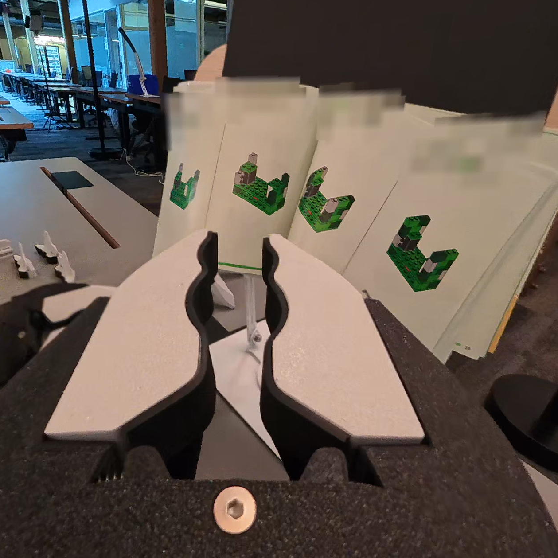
1. i need the depth for the point at (310, 175)
Answer in a sentence.
The distance between the camera and the point at (310, 175) comes out to 31.9 cm.
2. Can you tell how far the point at (14, 131) is from the camera? Answer in a sentence.
Along the camera's viewing axis, the point at (14, 131) is 231.1 cm out.
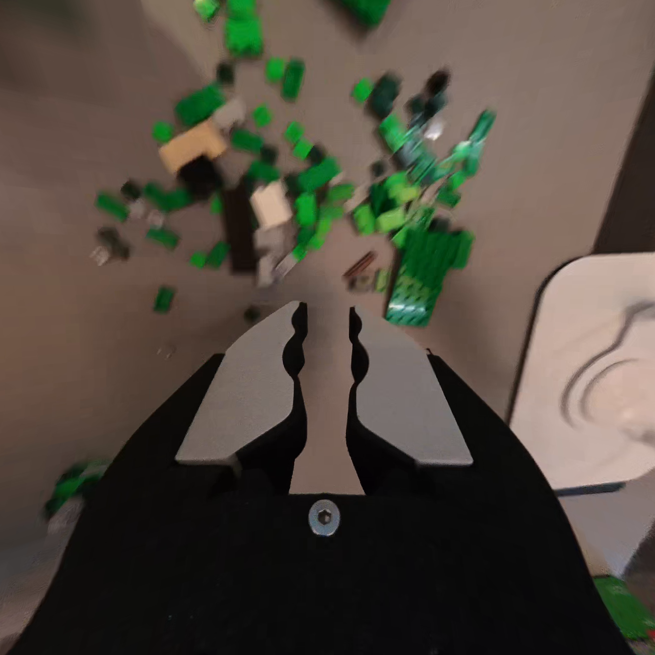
3. i need the depth for the point at (645, 276)
Answer in a sentence.
The distance between the camera and the point at (645, 276) comes out to 20.1 cm.
4. Can you tell how far the point at (207, 285) is from the camera? Answer in a sentence.
Along the camera's viewing axis, the point at (207, 285) is 18.1 cm out.
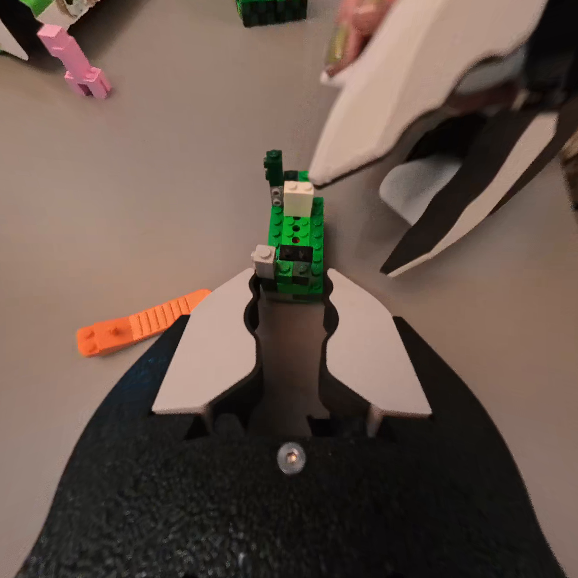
5. i need the depth for the point at (340, 141)
Answer in a sentence.
The distance between the camera and the point at (340, 141) comes out to 7.5 cm.
6. Can you tell how far the point at (69, 258) is from the camera? Answer in a sentence.
Along the camera's viewing axis, the point at (69, 258) is 15.5 cm out.
